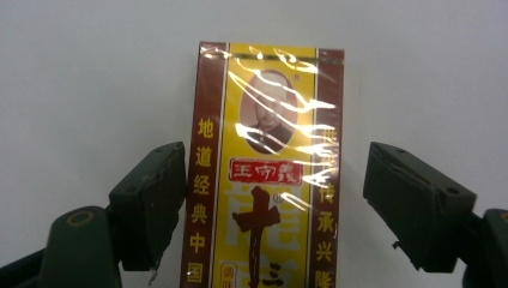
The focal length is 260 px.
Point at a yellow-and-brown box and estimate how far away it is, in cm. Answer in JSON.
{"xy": [264, 174], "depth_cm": 9.1}
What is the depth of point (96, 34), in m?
0.134
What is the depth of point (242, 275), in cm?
8.4
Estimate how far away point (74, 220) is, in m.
0.061
